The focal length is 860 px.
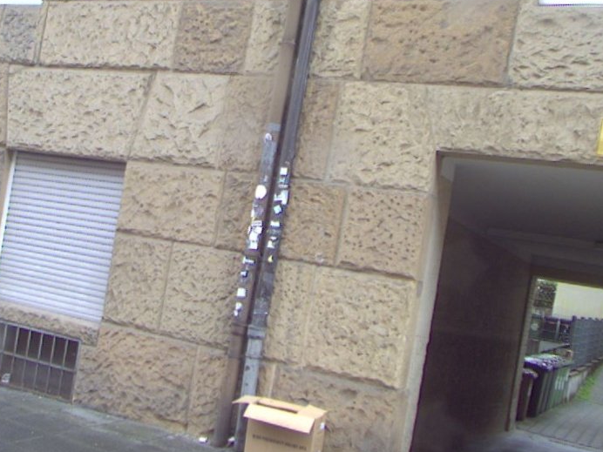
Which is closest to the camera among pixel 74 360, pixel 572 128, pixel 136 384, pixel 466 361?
pixel 572 128

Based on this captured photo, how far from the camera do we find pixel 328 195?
6675 mm

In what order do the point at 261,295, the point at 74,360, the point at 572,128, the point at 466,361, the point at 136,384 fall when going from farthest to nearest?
the point at 466,361
the point at 74,360
the point at 136,384
the point at 261,295
the point at 572,128

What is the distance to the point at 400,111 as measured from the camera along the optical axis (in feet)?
21.5

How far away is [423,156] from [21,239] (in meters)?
3.87

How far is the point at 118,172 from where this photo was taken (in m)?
7.58

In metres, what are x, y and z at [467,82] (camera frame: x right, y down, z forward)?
(1.15, -0.98, 6.40)

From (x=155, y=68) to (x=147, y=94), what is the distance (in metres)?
0.23

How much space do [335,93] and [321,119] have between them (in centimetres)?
22

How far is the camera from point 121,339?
7.24m

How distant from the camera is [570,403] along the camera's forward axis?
21.1 m

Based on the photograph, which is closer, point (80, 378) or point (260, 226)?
point (260, 226)

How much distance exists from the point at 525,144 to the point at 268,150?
1.86m

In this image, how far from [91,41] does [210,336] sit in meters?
2.86

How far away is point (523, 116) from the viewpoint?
6232 millimetres

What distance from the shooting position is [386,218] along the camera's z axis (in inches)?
255

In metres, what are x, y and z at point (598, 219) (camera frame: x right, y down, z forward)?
(2.87, -0.05, 9.00)

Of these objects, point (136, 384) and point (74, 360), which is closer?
point (136, 384)

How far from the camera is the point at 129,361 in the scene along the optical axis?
7181 mm

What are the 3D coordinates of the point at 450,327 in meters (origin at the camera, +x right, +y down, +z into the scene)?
(1.66, 1.12, 10.20)

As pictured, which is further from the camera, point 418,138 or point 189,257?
point 189,257

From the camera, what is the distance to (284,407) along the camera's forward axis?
6466 mm

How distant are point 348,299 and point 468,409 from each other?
5818mm
